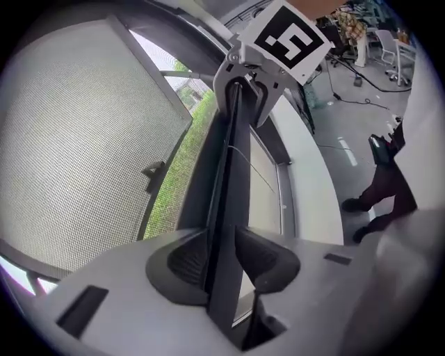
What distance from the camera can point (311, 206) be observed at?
1.798 ft

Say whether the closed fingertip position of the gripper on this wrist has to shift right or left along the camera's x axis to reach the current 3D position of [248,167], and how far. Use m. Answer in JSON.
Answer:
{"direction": "right", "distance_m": 0.042}

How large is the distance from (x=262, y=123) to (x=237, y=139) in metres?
0.52

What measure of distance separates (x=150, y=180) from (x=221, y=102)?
1.119ft

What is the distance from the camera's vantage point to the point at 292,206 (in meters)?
0.61

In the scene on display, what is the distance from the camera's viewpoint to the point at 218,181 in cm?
12.5

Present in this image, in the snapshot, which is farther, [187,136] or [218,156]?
[187,136]

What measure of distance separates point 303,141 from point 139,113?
3.752 feet

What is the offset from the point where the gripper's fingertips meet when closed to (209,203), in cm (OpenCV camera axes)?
(-2.1, -2.3, 0.6)

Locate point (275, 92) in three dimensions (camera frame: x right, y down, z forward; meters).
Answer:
(0.086, -0.133, 0.129)

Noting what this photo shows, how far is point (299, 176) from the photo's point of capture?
0.69 meters

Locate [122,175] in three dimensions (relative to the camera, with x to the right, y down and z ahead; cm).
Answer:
(-32.1, -0.4, 26.9)

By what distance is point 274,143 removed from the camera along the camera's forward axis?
65.5 cm

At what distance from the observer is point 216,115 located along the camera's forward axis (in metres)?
0.15

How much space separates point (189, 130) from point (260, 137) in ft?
1.43

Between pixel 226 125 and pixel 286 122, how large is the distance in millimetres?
1223

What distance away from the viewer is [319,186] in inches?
21.92

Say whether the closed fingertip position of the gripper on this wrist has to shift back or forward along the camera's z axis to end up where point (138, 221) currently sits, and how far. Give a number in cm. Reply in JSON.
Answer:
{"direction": "forward", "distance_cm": 17.4}

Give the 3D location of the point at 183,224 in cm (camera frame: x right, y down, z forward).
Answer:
(-3.9, 4.9, 9.8)

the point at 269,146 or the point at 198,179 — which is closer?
the point at 198,179

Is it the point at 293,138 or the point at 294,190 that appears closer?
the point at 294,190

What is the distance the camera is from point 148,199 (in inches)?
12.50

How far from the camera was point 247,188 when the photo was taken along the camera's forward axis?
0.17 meters

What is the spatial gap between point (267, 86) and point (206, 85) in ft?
1.42

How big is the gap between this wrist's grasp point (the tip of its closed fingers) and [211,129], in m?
0.12

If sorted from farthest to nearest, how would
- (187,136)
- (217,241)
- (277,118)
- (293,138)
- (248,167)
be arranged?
(277,118), (293,138), (187,136), (248,167), (217,241)

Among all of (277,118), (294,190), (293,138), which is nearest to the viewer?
(294,190)
